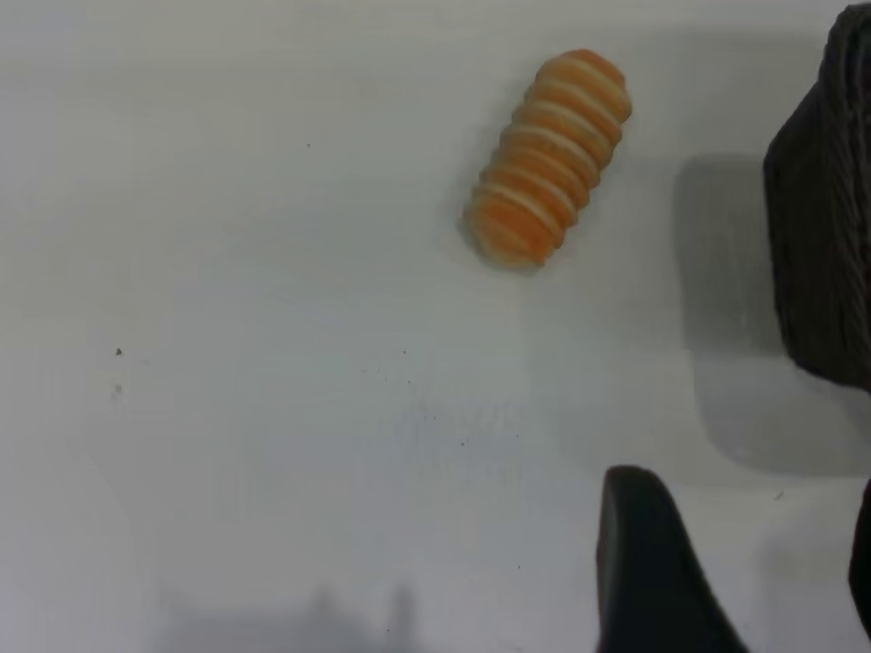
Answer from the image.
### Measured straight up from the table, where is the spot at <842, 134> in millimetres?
153 mm

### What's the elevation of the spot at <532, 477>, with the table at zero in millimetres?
0 mm

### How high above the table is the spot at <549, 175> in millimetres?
42 mm

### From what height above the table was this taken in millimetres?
456 mm

